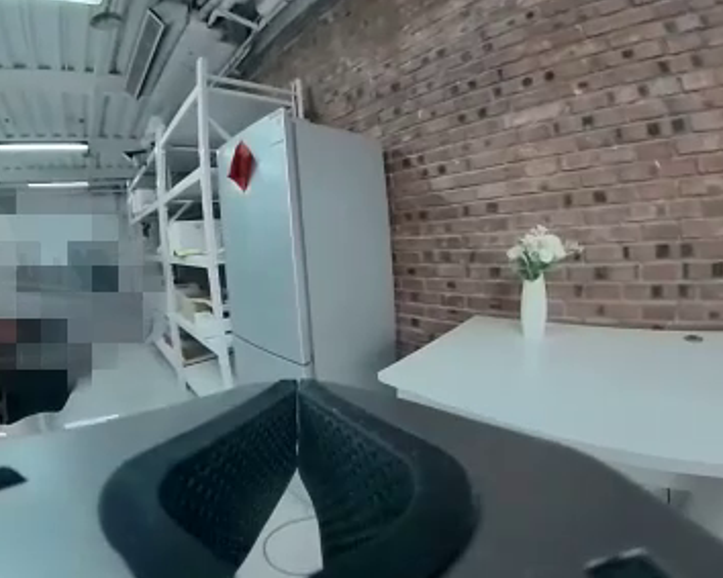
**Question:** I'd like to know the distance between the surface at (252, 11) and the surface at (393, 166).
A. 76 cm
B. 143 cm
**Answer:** B

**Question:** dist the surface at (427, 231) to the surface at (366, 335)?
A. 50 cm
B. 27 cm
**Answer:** A

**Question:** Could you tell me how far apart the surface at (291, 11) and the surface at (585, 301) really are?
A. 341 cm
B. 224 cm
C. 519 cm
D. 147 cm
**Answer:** B

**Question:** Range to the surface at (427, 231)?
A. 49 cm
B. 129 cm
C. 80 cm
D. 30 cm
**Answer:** B

